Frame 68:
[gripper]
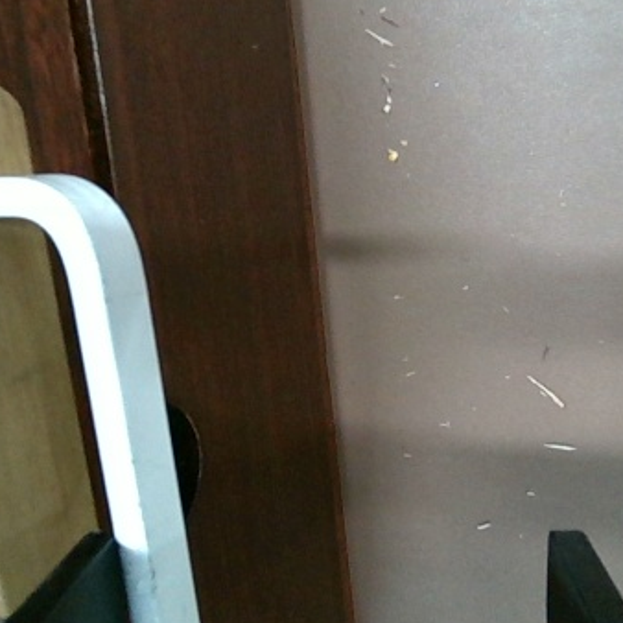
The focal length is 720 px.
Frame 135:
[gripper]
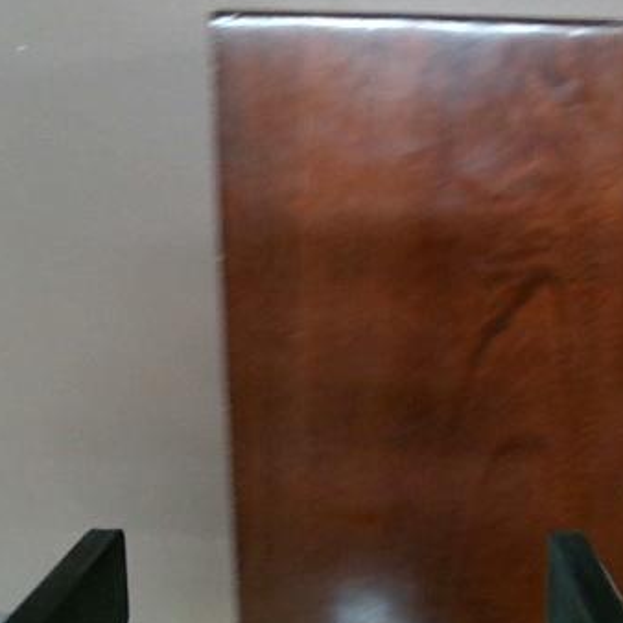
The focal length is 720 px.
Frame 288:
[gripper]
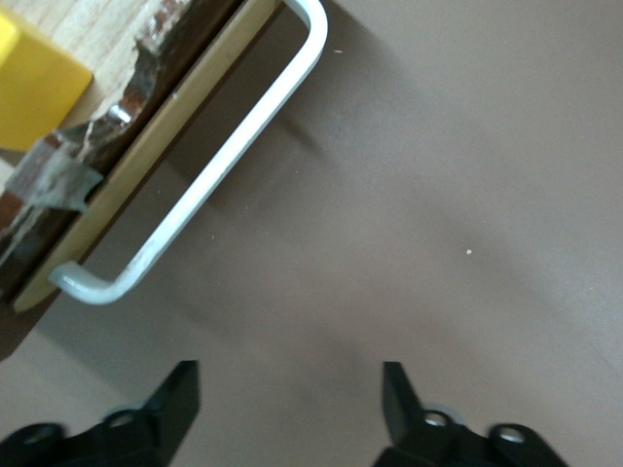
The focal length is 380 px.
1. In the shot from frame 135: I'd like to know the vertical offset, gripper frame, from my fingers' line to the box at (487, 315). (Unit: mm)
32 mm up
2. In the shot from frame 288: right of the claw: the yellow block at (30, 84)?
Nope
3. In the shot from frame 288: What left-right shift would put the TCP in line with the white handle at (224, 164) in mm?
28 mm to the left
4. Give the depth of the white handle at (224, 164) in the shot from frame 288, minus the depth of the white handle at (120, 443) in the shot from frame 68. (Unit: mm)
29 mm
